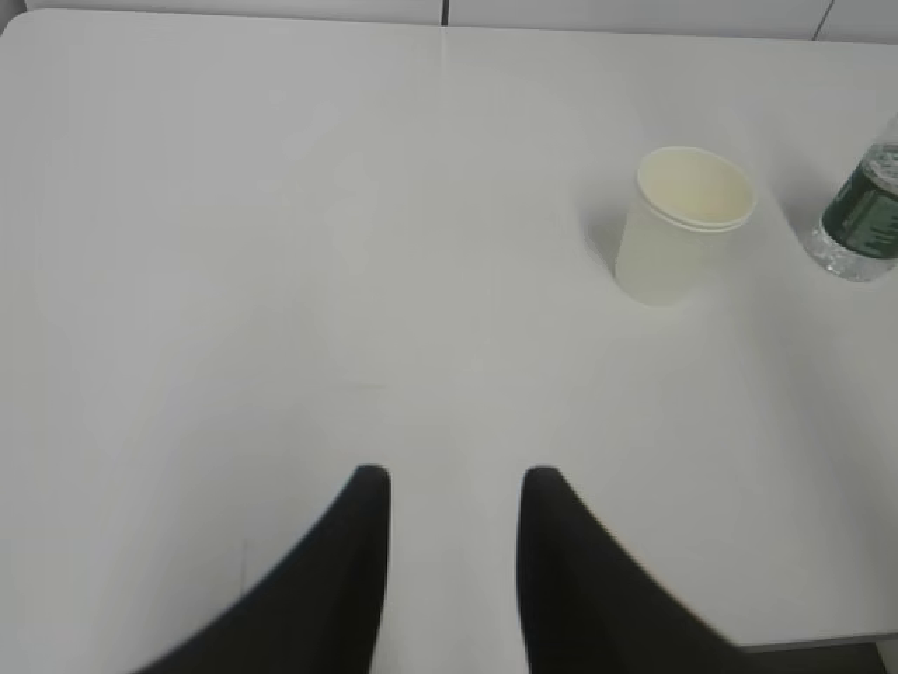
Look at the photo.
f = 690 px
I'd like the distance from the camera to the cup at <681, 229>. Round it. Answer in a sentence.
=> It's 16 inches away.
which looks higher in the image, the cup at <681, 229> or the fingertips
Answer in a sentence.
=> In the image, the cup at <681, 229> appears higher than the fingertips.
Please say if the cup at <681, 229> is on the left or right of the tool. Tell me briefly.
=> From what I can see, right.
